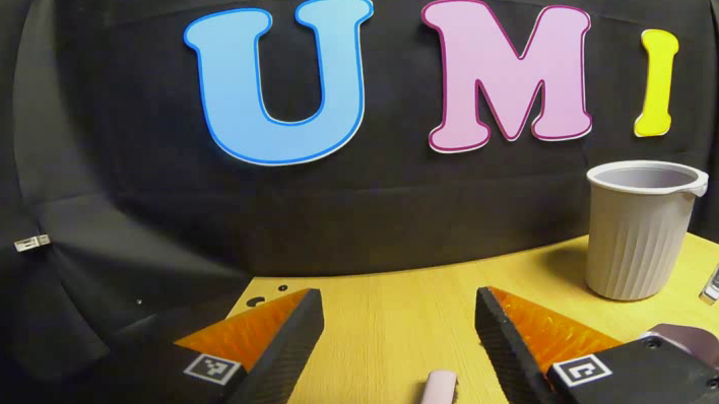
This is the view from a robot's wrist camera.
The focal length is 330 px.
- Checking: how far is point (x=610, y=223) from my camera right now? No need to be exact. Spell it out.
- forty centimetres
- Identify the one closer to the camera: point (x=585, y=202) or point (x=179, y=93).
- point (x=179, y=93)
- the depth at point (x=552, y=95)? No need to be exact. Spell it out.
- forty-six centimetres
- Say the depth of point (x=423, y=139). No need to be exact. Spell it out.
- fifty centimetres
